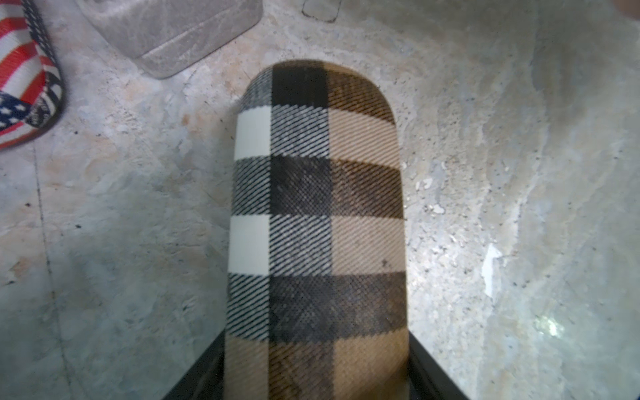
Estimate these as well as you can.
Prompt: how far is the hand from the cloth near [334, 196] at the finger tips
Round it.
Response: 6 cm

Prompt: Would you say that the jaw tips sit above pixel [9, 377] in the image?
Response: yes

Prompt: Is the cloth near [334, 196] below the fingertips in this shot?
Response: no

